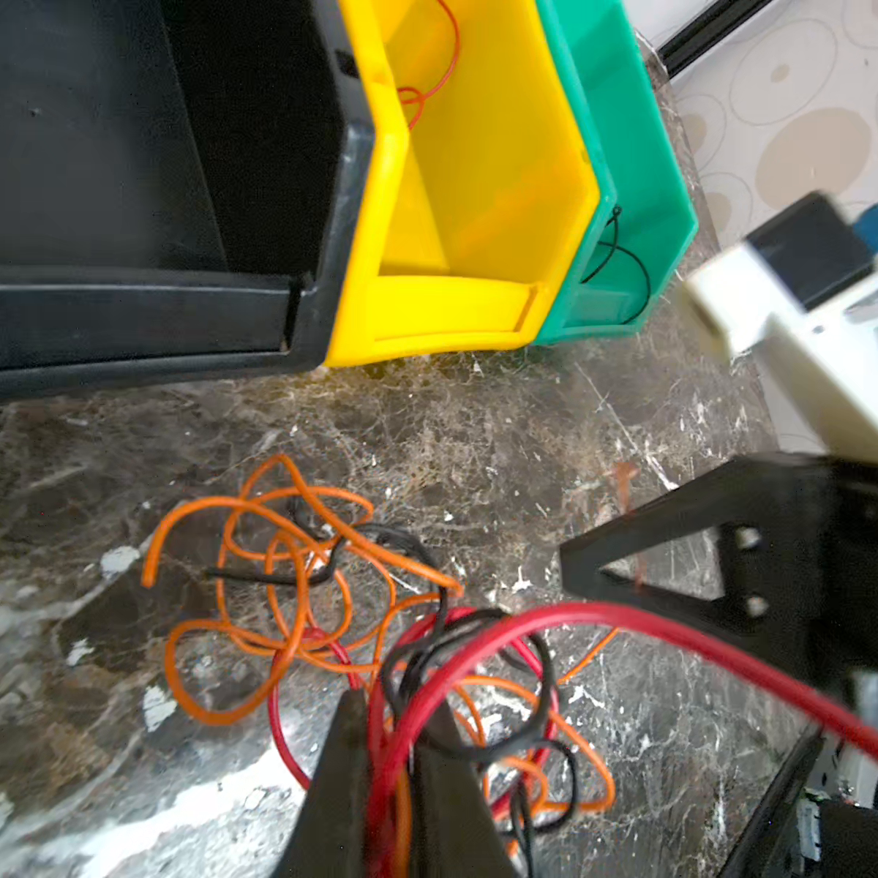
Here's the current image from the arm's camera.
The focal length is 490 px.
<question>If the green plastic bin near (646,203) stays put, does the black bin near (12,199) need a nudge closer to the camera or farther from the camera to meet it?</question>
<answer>Farther</answer>
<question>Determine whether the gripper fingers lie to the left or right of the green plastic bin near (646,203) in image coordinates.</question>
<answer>Left</answer>
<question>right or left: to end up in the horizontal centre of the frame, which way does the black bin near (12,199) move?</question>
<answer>Right</answer>
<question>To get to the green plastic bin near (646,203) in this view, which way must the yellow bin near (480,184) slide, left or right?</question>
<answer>Right</answer>
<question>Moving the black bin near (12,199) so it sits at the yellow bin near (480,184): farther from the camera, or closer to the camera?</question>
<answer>Farther</answer>
